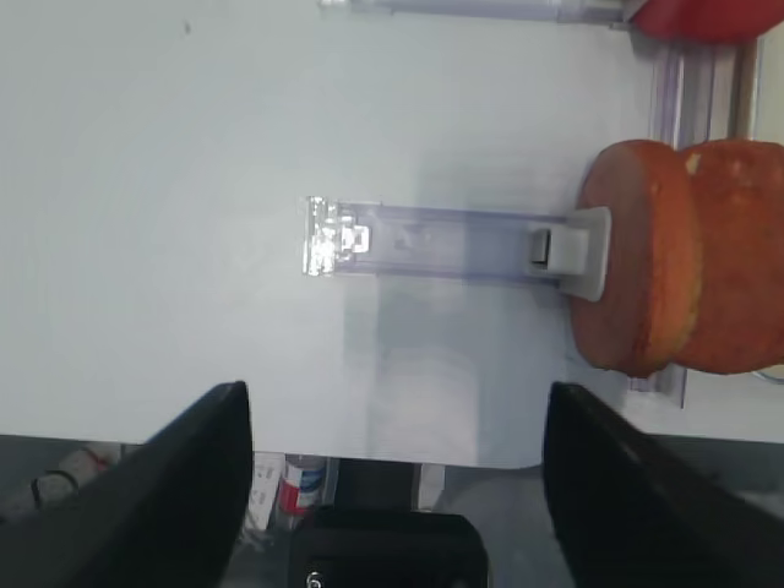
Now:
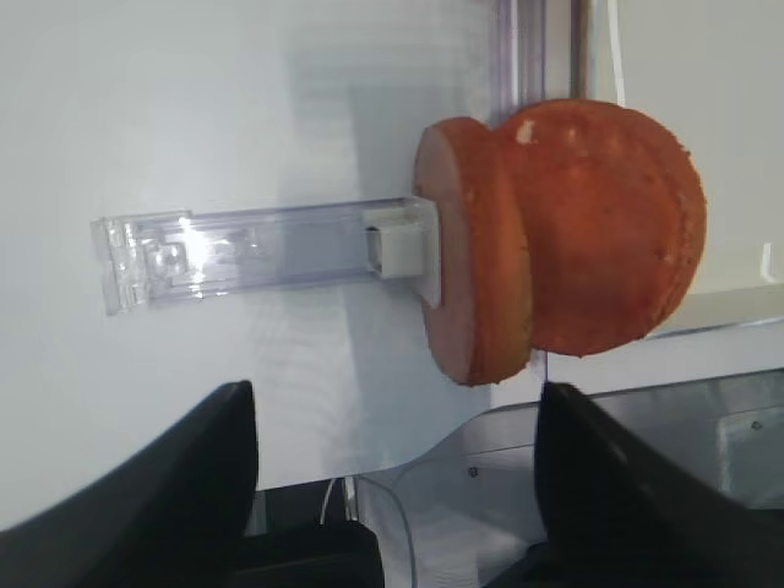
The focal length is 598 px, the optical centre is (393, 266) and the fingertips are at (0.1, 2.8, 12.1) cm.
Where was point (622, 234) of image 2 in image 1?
[781, 257]
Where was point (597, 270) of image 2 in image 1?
[752, 287]
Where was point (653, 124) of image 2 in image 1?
out of view
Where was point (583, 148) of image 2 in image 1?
[747, 179]
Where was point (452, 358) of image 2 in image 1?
[607, 343]
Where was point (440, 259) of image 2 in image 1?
[607, 255]
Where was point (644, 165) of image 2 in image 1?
out of view
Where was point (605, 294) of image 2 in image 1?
[759, 313]
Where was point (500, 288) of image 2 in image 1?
[675, 268]
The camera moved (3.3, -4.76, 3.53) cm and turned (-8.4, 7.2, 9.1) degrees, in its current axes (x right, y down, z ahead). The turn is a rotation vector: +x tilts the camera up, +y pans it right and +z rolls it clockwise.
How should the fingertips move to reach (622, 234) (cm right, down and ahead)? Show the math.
Match in image 1: (781, 257)
Lens distortion: small
With the camera's turn undone = (781, 257) rotated by (8.4, -7.2, -9.1) degrees = (676, 120)
Disparity in y = 120 - 234 = -114 px
Pixels from centre = 120 - 266 = -146 px
Depth = (focal length * move down - pixels from centre * move ahead) / disparity = (598 * (-4.76) - (-146) * 3.53) / (-114) = (-2846.48 - (-515.38)) / (-114) = -2331.1 / (-114) = 20.4 cm
Right of the camera = (x - centre x) * depth / focal length = (622 - 393) * 20.4 / 598 = 7.8 cm
Down from the camera = (y - centre y) * depth / focal length = (234 - 266) * 20.4 / 598 = -1.1 cm
From the fingertips = (right, down, depth) - fingertips = (7.8, -1.1, 20.4) - (0.1, 2.8, 12.1) = (7.7, -3.9, 8.3) cm
If I closed now, would that point be between the fingertips? no
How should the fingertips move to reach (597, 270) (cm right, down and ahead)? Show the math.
Match in image 1: (752, 287)
Lens distortion: small
With the camera's turn undone = (752, 287) rotated by (8.4, -7.2, -9.1) degrees = (652, 152)
Disparity in y = 152 - 270 = -118 px
Pixels from centre = 152 - 266 = -114 px
Depth = (focal length * move down - pixels from centre * move ahead) / disparity = (598 * (-4.76) - (-114) * 3.53) / (-118) = (-2846.48 - (-402.42)) / (-118) = -2444.06 / (-118) = 20.7 cm
Right of the camera = (x - centre x) * depth / focal length = (597 - 393) * 20.7 / 598 = 7.1 cm
Down from the camera = (y - centre y) * depth / focal length = (270 - 266) * 20.7 / 598 = 0.1 cm
From the fingertips = (right, down, depth) - fingertips = (7.1, 0.1, 20.7) - (0.1, 2.8, 12.1) = (7.0, -2.7, 8.6) cm
If I closed now, would that point be between the fingertips? no
